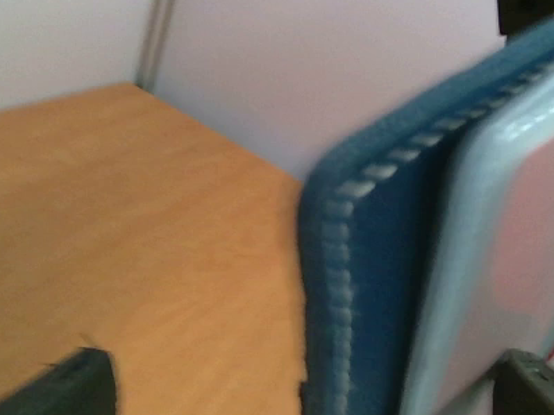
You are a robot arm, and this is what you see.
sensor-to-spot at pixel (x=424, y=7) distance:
27.5 in
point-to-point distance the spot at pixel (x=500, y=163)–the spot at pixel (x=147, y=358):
18.0 in
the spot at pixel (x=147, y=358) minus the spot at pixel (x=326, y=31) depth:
-11.6 in
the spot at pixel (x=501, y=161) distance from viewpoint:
2.4 in
